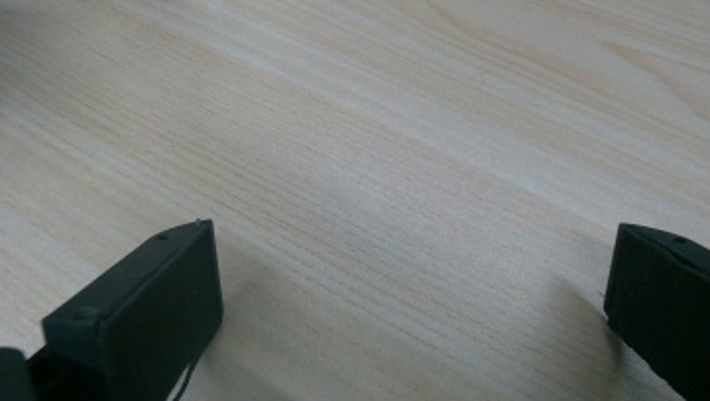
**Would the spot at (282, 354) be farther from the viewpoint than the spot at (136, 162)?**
no

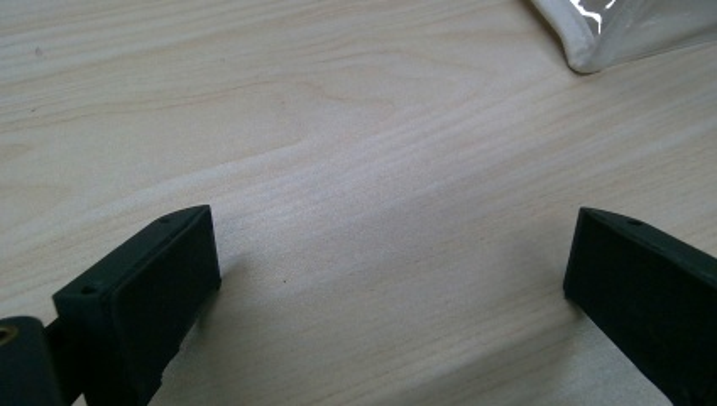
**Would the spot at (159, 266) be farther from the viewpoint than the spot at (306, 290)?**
no

